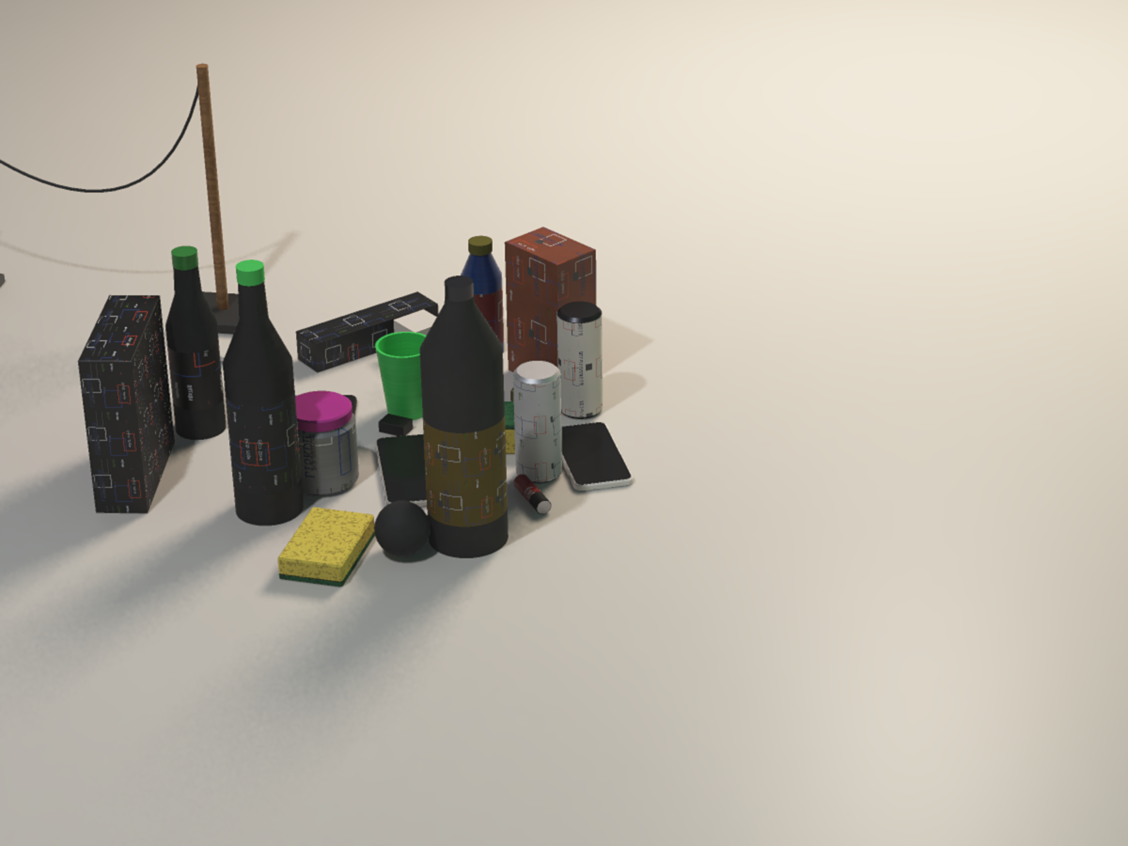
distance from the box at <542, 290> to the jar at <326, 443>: 0.36 metres
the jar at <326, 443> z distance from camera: 2.85 metres
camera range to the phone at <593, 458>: 2.94 metres
